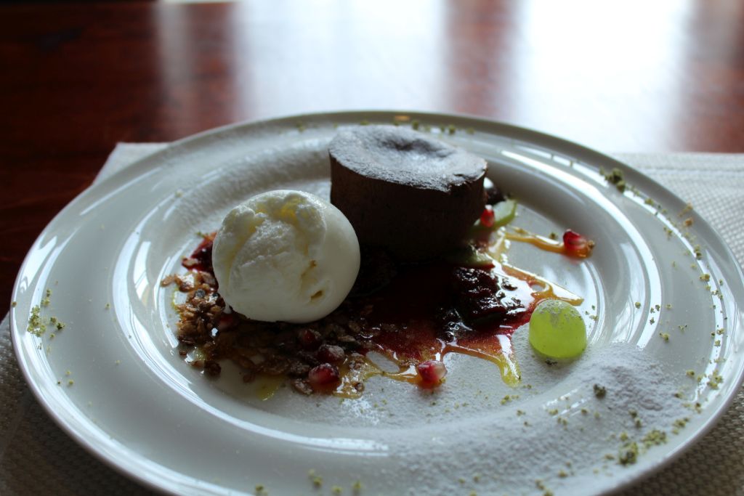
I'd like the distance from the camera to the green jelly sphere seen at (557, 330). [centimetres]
39.2 cm
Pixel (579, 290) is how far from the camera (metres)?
0.436 m
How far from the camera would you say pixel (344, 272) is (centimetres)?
41.6 cm
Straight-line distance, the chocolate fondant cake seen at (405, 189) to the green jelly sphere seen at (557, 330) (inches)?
3.6 in
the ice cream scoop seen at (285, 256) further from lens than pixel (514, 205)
No
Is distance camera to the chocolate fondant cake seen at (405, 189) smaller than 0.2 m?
No
